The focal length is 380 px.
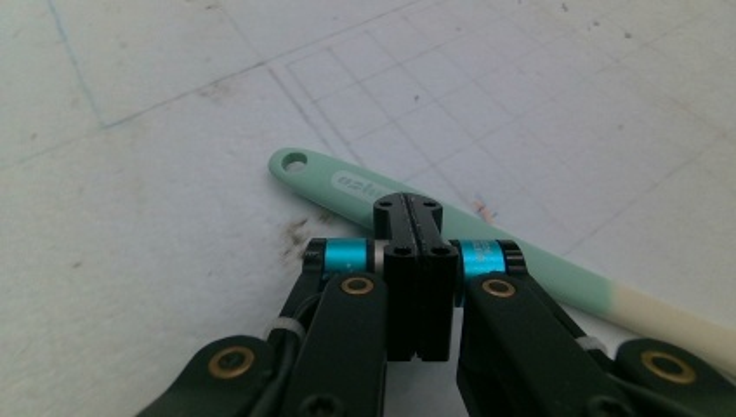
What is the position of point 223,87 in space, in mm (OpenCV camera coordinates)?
(-56, -47, 145)

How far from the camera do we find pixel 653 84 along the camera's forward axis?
15.1cm

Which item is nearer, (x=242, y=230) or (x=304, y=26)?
(x=242, y=230)

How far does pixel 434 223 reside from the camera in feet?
0.278

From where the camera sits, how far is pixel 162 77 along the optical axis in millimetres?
148

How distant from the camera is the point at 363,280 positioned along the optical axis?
0.231 ft

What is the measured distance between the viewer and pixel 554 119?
0.463 feet

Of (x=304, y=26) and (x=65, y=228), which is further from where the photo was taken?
(x=304, y=26)

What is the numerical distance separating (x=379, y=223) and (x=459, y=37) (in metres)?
0.112

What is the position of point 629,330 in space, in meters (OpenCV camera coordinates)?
(0.074, 0.035, 0.106)

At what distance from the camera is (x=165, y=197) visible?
121 mm

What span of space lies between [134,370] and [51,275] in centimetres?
4.0

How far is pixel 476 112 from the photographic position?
0.142m

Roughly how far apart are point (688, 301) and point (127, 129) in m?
0.188

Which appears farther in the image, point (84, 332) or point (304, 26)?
point (304, 26)

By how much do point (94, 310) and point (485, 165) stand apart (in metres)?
0.126

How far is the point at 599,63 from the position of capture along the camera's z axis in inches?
6.18
